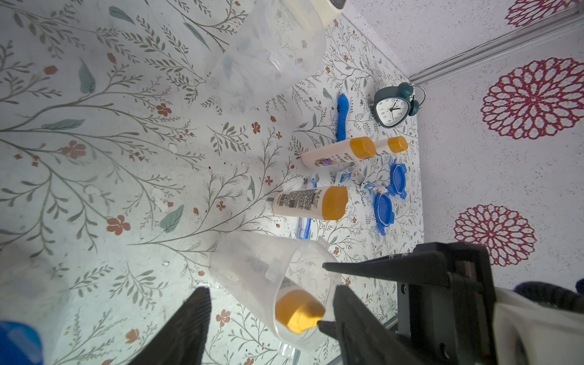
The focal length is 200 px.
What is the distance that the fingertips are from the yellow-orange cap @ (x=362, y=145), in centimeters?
24.2 centimeters from the fingertips.
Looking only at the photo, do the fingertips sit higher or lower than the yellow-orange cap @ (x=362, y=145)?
The fingertips are lower in the photo.
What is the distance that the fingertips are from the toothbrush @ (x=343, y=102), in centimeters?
42.0 centimeters from the fingertips.
